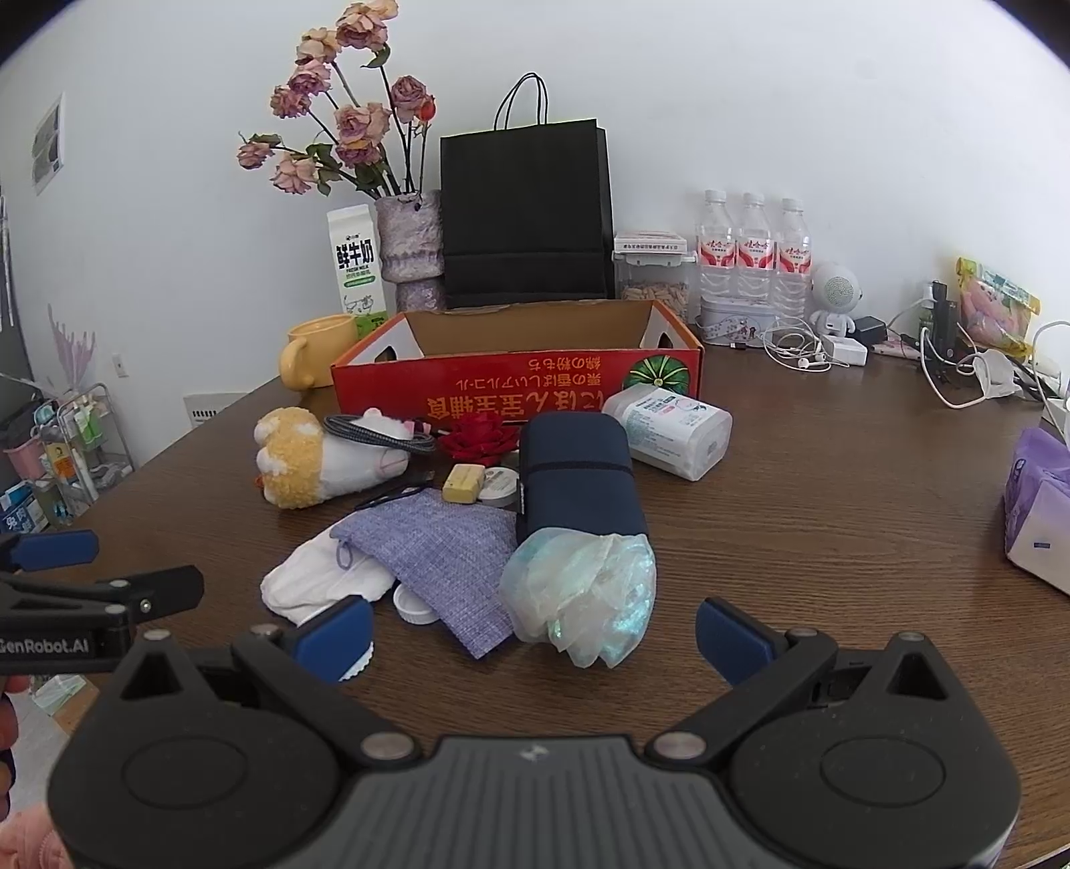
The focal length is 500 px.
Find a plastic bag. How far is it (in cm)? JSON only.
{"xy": [577, 592], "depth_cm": 19.4}
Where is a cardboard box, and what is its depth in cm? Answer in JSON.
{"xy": [514, 360], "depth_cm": 40.3}
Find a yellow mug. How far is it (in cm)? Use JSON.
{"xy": [317, 342], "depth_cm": 56.3}
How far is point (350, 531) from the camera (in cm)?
27.6
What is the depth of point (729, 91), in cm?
55.0
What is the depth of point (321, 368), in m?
0.58
